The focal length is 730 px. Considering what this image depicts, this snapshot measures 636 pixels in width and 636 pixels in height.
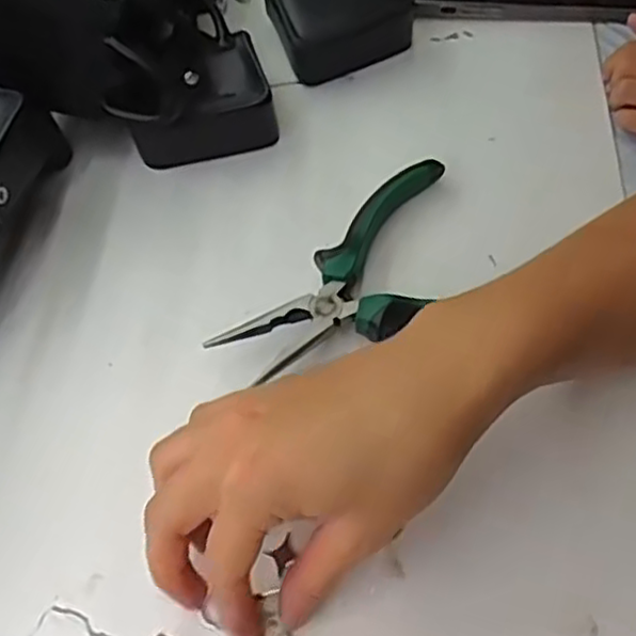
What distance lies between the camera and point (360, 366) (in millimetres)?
265

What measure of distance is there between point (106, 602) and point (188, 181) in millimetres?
217

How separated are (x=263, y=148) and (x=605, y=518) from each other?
26.3cm

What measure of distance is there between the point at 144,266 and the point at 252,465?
0.172 m

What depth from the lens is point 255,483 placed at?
24.8cm

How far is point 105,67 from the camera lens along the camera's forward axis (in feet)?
1.194

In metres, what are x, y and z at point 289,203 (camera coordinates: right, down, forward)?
(-0.014, -0.062, 0.395)

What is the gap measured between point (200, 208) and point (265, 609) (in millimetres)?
209

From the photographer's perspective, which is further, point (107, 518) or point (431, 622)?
point (107, 518)

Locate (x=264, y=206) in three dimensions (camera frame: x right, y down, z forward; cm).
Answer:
(-2.8, -6.0, 39.6)

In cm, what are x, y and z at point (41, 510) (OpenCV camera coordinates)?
(-11.8, 8.3, 32.8)

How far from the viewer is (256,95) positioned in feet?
1.281

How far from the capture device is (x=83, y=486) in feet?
1.086

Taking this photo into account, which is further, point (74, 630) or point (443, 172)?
point (443, 172)

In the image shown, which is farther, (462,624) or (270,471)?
(462,624)

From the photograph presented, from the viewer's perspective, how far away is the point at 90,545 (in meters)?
0.319

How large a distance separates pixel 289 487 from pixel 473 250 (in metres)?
0.183

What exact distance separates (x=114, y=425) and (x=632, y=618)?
9.40 inches

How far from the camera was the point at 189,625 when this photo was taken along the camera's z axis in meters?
0.301

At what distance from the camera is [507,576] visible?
0.298m

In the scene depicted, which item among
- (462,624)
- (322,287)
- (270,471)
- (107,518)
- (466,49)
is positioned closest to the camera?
(270,471)

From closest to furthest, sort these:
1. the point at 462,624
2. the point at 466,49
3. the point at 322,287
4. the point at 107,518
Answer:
the point at 462,624 → the point at 107,518 → the point at 322,287 → the point at 466,49

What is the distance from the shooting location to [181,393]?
346 millimetres
